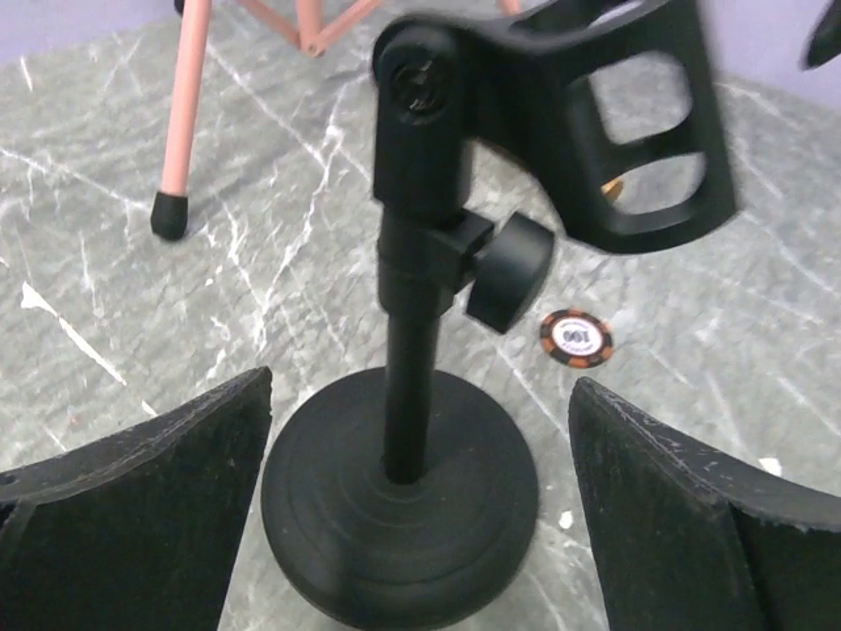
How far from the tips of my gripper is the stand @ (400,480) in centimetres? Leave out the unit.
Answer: 8.9
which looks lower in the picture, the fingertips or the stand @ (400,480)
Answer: the stand @ (400,480)
